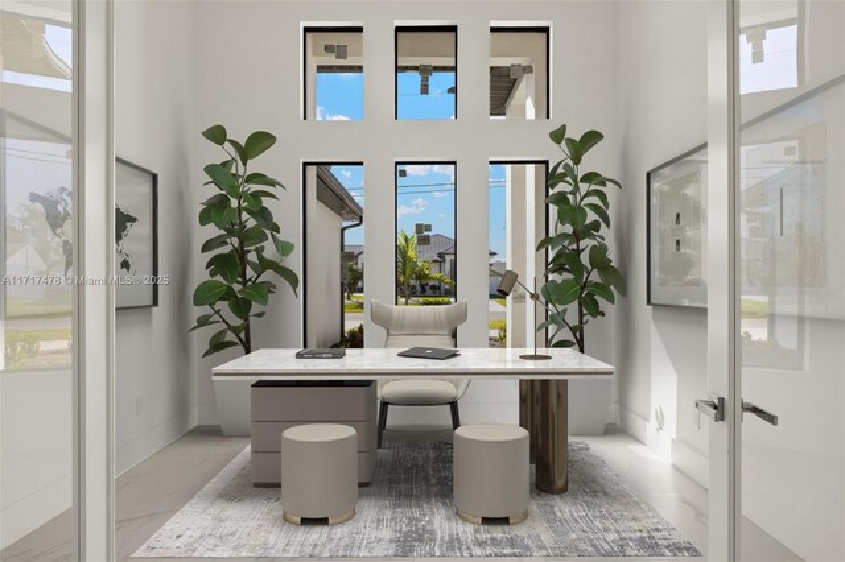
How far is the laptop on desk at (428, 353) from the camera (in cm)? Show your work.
Endpoints: (400, 351), (459, 355)
True span: about 33.4 cm
Span in pixels = sqrt((459 - 400)^2 + (355 - 351)^2) = 59 px
Focal length: about 580 px
Distance from the camera = focal length * true span / span in pixels = 580 * 33.4 / 59 = 328.3 cm
